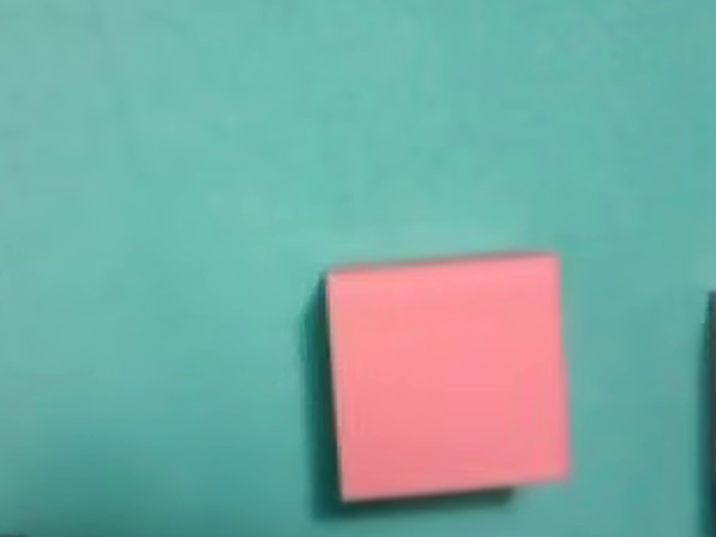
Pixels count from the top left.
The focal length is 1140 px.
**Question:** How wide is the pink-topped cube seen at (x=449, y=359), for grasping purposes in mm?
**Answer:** 29 mm

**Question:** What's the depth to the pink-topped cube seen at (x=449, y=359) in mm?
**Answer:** 144 mm

